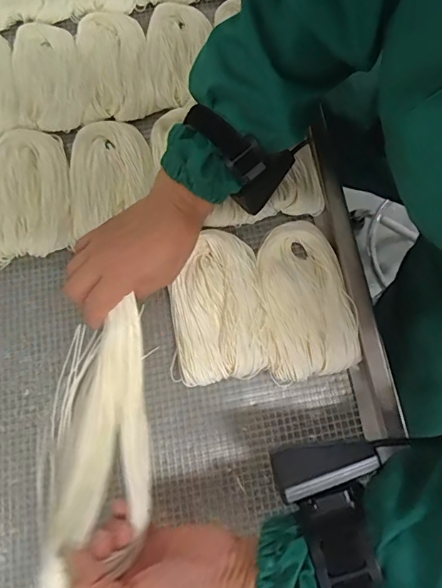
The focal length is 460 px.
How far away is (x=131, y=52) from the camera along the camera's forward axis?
1.686ft

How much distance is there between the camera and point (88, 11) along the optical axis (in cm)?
52.3

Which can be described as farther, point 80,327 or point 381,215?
point 381,215

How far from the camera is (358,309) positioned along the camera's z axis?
0.449 meters

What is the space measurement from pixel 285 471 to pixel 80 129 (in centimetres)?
38.9

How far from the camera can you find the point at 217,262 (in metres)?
0.464

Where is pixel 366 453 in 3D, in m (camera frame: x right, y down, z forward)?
(0.101, 0.105, 0.337)

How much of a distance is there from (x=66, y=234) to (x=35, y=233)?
3.0cm

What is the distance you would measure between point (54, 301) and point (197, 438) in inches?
7.57

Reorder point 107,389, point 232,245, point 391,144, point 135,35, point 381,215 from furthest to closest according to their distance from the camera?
point 381,215, point 135,35, point 232,245, point 107,389, point 391,144

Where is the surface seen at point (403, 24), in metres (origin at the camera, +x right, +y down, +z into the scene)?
(0.122, -0.179, 0.274)

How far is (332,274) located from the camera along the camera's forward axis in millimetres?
454

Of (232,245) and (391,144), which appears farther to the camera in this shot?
(232,245)

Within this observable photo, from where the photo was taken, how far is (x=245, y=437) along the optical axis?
1.502 feet

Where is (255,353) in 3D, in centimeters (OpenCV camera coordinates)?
(3.3, 5.1, 44.3)

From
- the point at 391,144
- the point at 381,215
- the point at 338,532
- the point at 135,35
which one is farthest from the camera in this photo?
the point at 381,215

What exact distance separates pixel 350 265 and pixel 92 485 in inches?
11.41

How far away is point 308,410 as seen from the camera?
1.497 ft

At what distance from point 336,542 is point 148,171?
369 mm

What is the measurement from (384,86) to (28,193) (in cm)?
36.8

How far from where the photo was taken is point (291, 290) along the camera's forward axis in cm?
45.4

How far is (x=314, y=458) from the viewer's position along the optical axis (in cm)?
33.8

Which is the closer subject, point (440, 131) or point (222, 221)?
point (440, 131)
